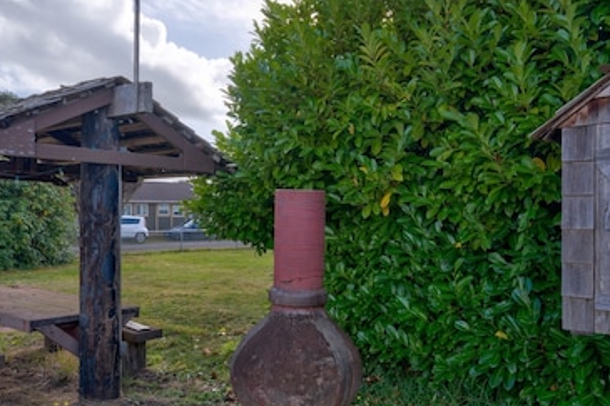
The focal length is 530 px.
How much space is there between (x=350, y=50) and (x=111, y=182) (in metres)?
2.67

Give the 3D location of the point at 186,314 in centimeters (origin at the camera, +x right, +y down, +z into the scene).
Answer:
(-210, 200, 936)

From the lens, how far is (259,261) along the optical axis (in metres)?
19.5

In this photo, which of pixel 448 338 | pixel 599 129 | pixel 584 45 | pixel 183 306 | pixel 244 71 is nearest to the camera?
pixel 599 129

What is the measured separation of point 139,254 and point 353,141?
17700mm

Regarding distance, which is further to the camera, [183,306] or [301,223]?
[183,306]

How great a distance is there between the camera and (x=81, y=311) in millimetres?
5226

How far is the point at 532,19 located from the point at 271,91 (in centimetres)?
248

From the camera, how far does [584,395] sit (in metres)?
3.63

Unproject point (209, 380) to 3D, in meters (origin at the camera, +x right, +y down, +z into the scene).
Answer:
(-1.06, 1.99, 5.85)

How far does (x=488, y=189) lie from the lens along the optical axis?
3977 mm

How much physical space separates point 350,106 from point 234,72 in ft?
6.43

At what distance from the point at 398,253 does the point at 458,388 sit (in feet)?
4.22

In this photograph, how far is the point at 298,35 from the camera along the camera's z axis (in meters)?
5.08

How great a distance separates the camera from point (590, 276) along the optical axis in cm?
295

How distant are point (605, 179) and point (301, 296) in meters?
2.02

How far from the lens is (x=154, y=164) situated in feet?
17.5

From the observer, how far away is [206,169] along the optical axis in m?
5.75

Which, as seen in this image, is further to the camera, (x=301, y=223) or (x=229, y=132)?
(x=229, y=132)

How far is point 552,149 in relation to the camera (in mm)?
3789

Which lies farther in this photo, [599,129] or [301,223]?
[301,223]

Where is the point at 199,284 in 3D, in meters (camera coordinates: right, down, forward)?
(-2.60, 2.04, 13.06)

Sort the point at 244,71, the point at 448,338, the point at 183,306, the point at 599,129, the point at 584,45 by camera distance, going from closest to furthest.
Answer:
the point at 599,129
the point at 584,45
the point at 448,338
the point at 244,71
the point at 183,306
